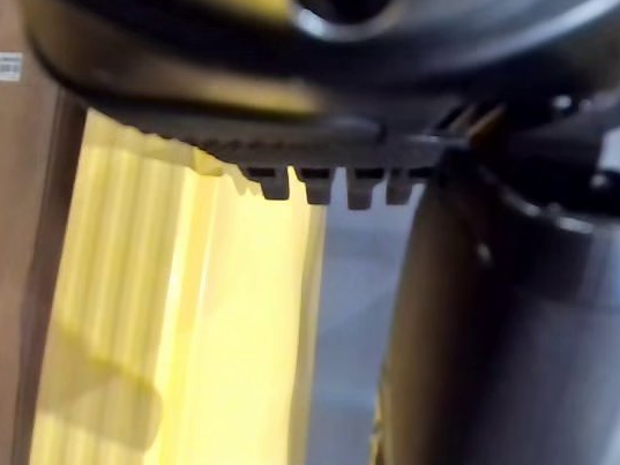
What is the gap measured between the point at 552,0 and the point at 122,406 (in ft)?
0.53

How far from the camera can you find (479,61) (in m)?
0.04

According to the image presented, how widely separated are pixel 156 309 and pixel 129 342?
16mm

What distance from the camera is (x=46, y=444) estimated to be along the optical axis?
0.14 m

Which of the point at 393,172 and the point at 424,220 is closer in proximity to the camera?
the point at 424,220

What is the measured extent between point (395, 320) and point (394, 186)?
0.05m

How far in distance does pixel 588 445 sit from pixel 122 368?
0.452 ft

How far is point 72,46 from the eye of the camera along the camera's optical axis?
4.6 centimetres

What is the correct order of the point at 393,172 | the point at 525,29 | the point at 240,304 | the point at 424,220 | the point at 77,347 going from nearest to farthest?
the point at 525,29 < the point at 424,220 < the point at 393,172 < the point at 77,347 < the point at 240,304

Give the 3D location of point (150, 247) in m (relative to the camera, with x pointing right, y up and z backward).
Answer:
(-0.056, -0.005, -0.128)

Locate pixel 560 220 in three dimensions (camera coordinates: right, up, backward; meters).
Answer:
(0.032, 0.001, -0.041)

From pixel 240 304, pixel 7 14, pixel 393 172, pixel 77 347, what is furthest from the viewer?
pixel 7 14

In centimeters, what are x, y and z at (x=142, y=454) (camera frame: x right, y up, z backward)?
(-5.9, -7.9, -12.8)

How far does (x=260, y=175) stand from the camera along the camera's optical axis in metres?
0.10

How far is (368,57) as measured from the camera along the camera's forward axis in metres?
0.04

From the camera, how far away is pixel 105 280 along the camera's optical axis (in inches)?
5.20

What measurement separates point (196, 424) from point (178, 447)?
1.7 cm

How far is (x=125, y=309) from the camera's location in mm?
131

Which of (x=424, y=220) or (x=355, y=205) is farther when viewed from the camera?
(x=355, y=205)

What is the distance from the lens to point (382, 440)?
0.08m

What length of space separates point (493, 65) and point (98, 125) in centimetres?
13.4

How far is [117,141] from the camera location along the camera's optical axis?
12.9 centimetres

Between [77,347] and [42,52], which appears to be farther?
[77,347]
